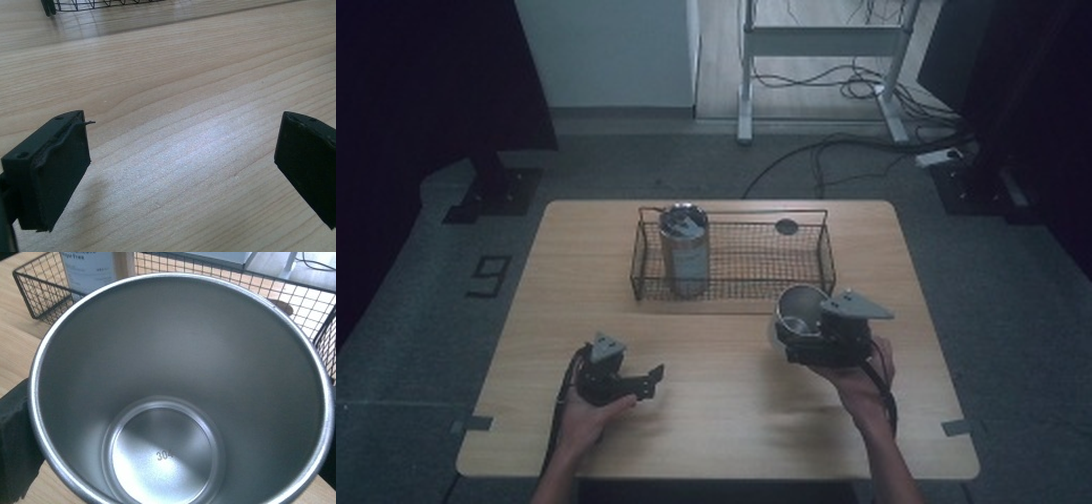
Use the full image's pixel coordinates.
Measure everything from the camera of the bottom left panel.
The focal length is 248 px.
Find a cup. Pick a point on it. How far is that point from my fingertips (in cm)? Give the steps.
Where the fingertips would meet: pixel (167, 381), depth ≈ 11.2 cm
Cup: pixel (181, 385), depth ≈ 11.3 cm
Ahead = object depth - fingertip depth = 11.3 - 11.2 = 0.1 cm
Right of the fingertips ≈ 0.6 cm
Down from the fingertips ≈ 0.2 cm
Straight-line distance = √(ahead² + right² + down²) = √(0.1² + 0.6² + 0.2²) = 0.6 cm
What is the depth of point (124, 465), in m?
0.10
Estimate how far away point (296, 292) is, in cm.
40.2
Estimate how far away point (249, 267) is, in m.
1.79
